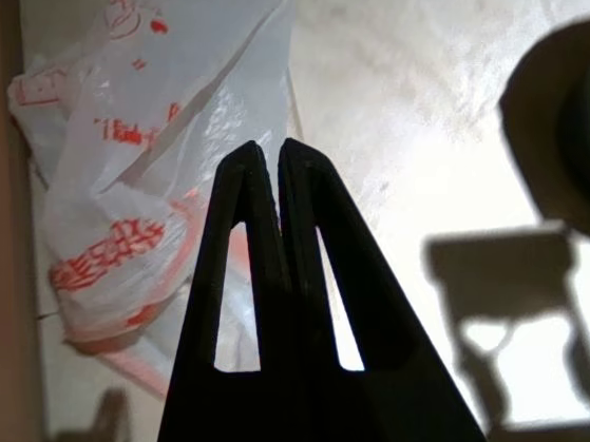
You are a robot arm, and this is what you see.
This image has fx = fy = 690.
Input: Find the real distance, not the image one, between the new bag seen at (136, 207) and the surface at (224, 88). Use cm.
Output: My estimate is 30.1 cm.
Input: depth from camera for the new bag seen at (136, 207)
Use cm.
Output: That's 50.7 cm.
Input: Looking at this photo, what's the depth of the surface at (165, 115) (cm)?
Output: That's 56.1 cm.
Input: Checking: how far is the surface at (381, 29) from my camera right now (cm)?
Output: The depth is 88.7 cm.
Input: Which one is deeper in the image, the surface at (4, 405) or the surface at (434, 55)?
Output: Farther: the surface at (434, 55)
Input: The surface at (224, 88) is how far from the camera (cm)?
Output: Depth: 77.1 cm.
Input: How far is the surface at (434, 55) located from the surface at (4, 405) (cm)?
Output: Best guess: 63.2 cm.
